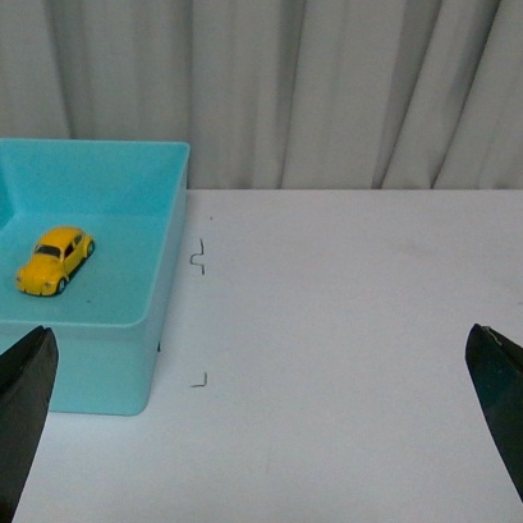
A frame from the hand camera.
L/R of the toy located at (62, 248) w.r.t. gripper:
left
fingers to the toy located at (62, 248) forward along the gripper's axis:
34.5 cm
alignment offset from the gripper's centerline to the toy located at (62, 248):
15.2 cm left / 20.3 cm down
